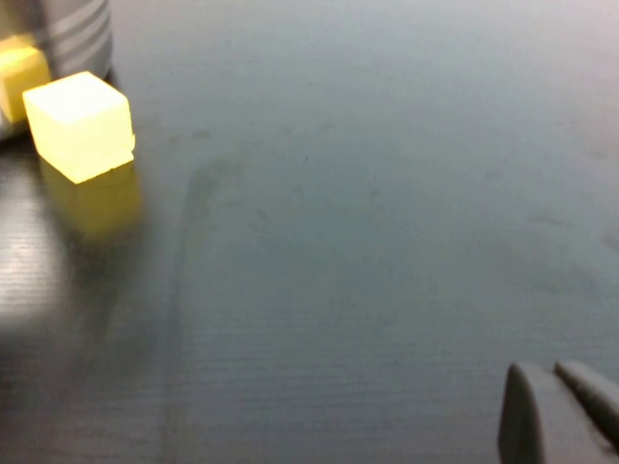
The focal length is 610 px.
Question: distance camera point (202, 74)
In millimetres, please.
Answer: 369 millimetres from the camera.

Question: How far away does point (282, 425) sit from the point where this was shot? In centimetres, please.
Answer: The depth is 20.8 centimetres.

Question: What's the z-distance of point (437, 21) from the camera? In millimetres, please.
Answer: It's about 462 millimetres away.

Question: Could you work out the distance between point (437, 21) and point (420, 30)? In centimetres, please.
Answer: I'd say 2.3 centimetres.

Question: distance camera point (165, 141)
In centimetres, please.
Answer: About 31.8 centimetres.

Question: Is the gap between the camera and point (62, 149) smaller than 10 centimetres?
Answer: no

